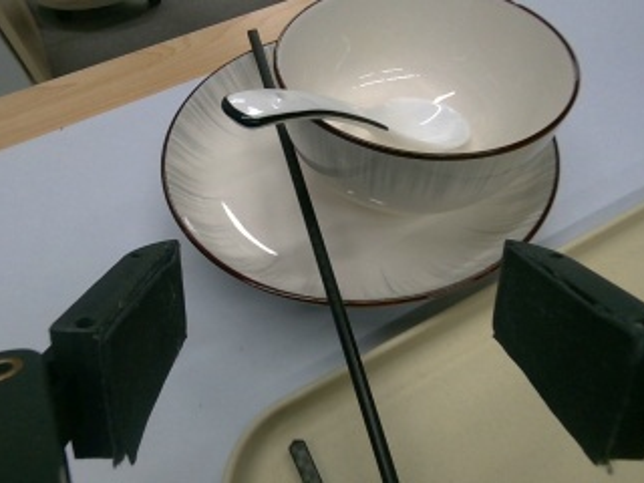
Depth to the spot at (383,139), please.
A: 6.6 cm B: 28.4 cm C: 17.5 cm D: 10.7 cm
C
Which one is less deep in the scene, the spot at (137,71) or the black chopstick at (325,262)?
A: the spot at (137,71) B: the black chopstick at (325,262)
B
Out of the bowl at (431,69) and the tray at (492,423), which is closer in?
A: the bowl B: the tray
B
Report the depth value at the spot at (143,198).
A: 22.9 cm B: 12.9 cm
A
How far does the spot at (312,51) lie from the point of view of this shot?
A: 10.0 cm B: 19.2 cm C: 5.2 cm D: 2.7 cm
B
the camera and the spot at (200,166) more than 11 cm apart?
A: Yes B: No
A
